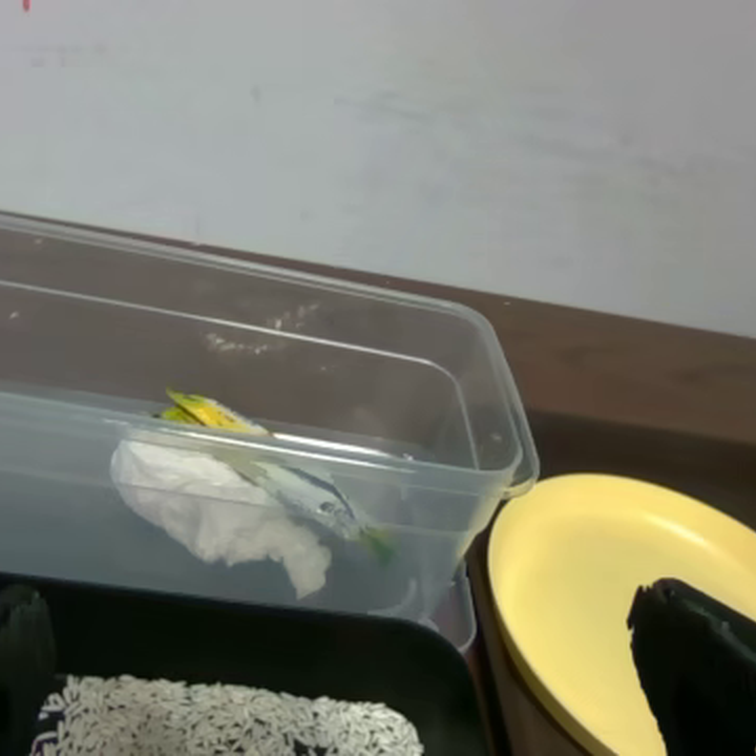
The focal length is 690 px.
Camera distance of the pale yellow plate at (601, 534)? 14.5 inches
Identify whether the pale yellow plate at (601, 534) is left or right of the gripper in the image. right
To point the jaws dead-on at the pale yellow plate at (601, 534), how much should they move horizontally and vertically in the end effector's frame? right 5.6 inches, down 6.5 inches
